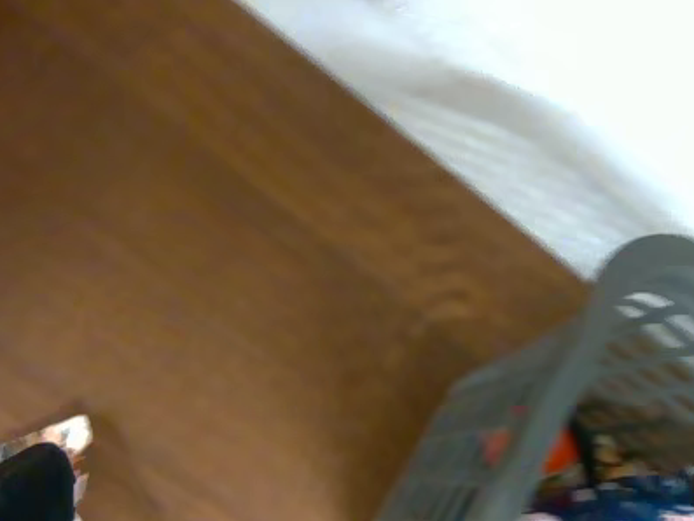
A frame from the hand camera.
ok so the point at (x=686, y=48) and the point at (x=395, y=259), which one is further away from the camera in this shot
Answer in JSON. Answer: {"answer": "point at (x=395, y=259)"}
